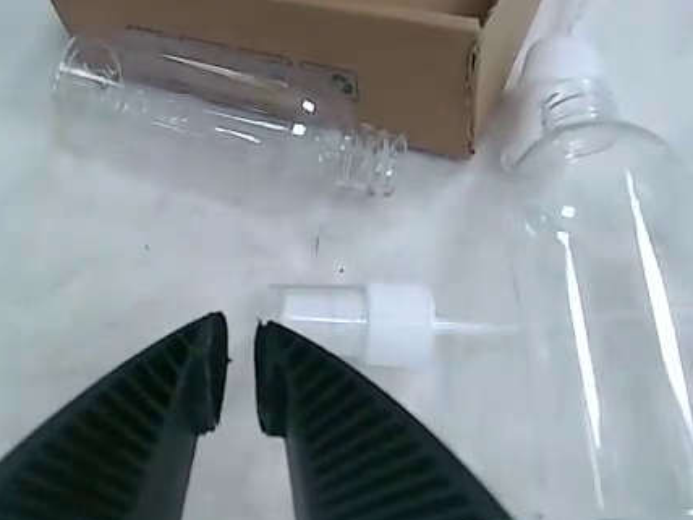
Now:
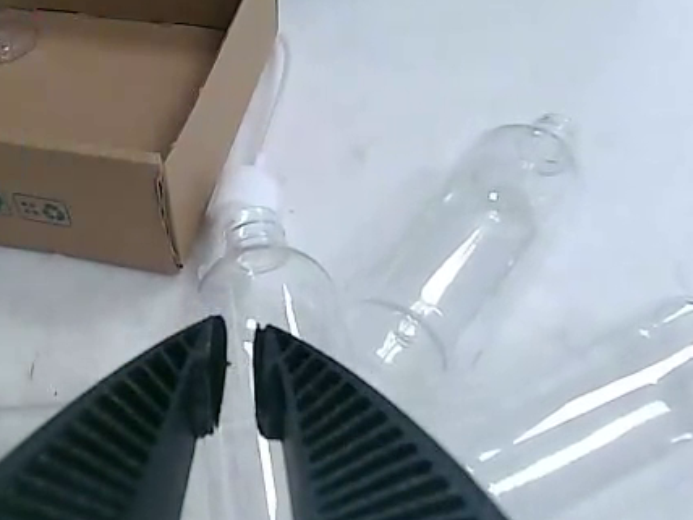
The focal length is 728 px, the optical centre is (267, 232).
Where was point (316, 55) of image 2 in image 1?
out of view
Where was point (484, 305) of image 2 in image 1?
out of view
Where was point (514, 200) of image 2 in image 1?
out of view
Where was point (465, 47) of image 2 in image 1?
out of view
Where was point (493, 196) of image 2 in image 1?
out of view
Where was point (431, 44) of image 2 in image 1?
out of view
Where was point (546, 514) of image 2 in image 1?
out of view
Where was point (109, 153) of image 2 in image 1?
[421, 14]
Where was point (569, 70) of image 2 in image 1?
out of view
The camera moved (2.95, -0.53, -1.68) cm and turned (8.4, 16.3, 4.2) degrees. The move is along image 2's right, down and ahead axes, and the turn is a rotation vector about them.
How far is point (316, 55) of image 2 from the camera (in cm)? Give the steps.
Match in image 1: out of view, so can't triangulate
Estimated depth: about 38.0 cm
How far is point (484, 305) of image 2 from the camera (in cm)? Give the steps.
Match in image 1: out of view, so can't triangulate
Estimated depth: about 26.9 cm
